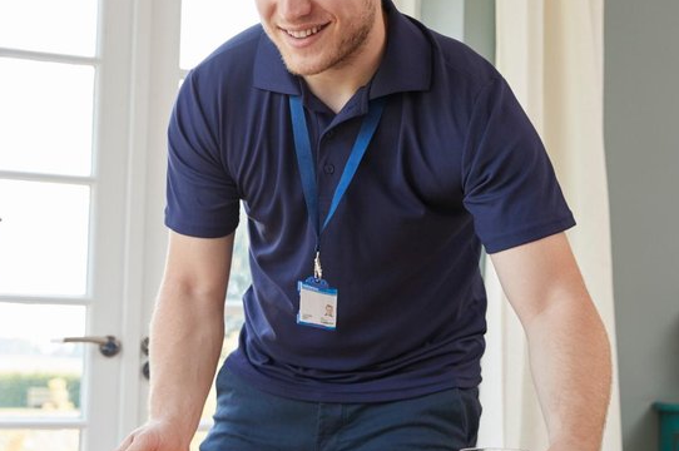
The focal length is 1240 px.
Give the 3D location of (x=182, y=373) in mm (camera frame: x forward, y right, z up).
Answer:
(2165, -275, -260)

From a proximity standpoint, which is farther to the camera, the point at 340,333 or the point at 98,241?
the point at 98,241

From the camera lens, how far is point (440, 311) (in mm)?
2120

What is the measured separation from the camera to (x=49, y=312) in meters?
3.37

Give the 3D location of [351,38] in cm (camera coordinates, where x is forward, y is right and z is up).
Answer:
(207, 2, 31)

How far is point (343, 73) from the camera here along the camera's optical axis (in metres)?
2.14

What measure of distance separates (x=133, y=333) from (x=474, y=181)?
65.6 inches

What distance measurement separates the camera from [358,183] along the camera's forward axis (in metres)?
2.09

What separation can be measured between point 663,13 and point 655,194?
0.61 m

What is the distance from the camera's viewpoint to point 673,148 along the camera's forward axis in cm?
410

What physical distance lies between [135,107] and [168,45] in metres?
0.22

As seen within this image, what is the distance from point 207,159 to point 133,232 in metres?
1.30

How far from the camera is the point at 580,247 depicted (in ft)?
12.0

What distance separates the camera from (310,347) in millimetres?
2109

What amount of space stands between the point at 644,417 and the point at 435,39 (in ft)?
7.14

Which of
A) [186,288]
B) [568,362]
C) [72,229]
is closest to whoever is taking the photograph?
[568,362]

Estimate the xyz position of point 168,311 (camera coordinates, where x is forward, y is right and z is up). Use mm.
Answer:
(2216, -307, -154)

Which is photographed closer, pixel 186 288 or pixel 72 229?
pixel 186 288

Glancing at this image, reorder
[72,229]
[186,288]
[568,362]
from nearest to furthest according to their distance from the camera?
[568,362], [186,288], [72,229]

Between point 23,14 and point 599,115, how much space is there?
170 centimetres

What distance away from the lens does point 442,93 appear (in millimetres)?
2081

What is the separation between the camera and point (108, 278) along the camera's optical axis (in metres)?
3.44
